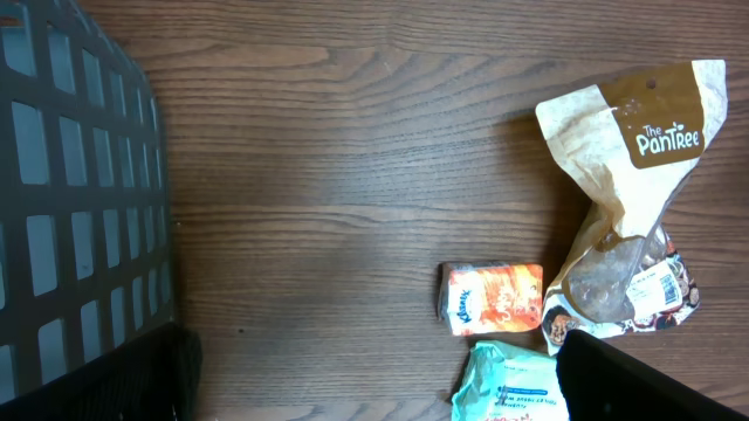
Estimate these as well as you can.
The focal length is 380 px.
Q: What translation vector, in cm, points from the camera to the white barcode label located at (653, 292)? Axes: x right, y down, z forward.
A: (22.4, 6.5, 30.3)
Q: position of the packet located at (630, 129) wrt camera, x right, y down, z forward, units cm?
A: (16.7, -5.4, 24.7)
